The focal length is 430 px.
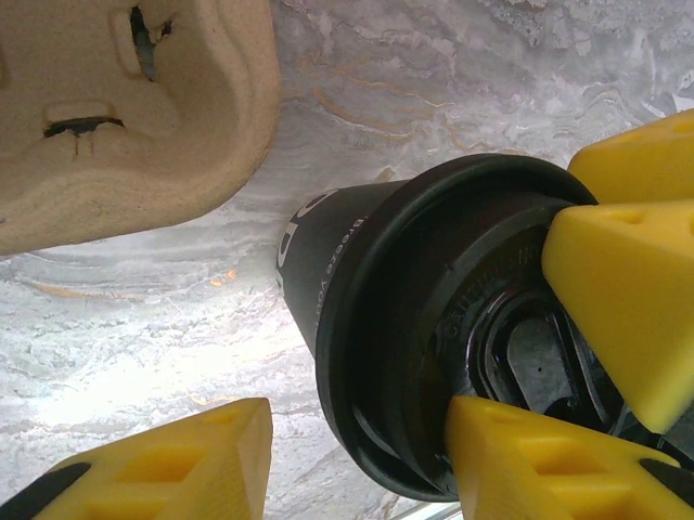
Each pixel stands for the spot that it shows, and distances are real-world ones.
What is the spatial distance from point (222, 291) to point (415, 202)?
0.398 feet

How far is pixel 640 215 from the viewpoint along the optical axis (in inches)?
3.01

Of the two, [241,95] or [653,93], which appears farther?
[653,93]

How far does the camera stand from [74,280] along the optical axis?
0.16m

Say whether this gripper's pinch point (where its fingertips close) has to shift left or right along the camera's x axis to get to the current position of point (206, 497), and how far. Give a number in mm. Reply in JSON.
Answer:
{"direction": "left", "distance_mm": 21}

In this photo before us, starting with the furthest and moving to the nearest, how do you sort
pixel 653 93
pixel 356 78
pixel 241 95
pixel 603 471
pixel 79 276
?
pixel 653 93 > pixel 356 78 > pixel 79 276 > pixel 241 95 > pixel 603 471

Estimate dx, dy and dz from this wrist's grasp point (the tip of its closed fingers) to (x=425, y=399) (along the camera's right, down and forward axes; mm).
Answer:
(14, -7, -7)

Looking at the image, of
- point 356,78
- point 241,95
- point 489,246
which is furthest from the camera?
point 356,78

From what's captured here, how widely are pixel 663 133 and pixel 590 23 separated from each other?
0.17 m

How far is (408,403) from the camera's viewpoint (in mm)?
83

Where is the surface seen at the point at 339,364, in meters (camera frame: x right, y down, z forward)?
(-0.003, 0.022, 0.091)

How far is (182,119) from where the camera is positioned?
14.0cm

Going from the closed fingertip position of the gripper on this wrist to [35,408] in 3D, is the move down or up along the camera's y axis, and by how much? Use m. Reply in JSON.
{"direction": "down", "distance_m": 0.023}

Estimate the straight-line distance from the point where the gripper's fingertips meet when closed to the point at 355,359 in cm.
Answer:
1.3

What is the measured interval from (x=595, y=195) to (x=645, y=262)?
0.06 meters

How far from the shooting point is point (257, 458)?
0.08 meters

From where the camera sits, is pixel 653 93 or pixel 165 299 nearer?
pixel 165 299

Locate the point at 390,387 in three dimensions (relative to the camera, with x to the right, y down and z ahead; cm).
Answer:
(0.8, 2.5, 8.4)

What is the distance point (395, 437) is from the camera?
0.09 m

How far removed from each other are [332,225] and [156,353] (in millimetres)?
103

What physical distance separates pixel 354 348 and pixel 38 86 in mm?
123

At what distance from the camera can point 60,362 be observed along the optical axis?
0.542 feet

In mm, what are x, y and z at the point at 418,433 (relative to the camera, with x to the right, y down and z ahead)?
(13, 35, 85)

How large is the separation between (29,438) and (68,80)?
0.450ft

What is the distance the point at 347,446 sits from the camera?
9.5 centimetres

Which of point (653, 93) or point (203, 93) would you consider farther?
point (653, 93)

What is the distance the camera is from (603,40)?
9.46 inches
